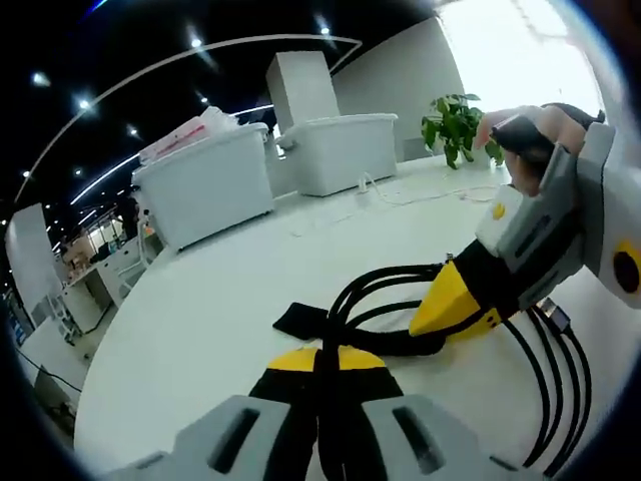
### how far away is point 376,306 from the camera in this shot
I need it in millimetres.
176 mm.

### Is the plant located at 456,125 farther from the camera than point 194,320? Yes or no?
Yes.

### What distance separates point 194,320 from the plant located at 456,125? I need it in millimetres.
925 mm.

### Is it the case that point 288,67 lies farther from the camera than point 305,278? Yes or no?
Yes.

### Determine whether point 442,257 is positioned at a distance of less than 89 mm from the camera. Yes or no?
No.

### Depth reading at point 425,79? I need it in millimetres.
1861 mm.

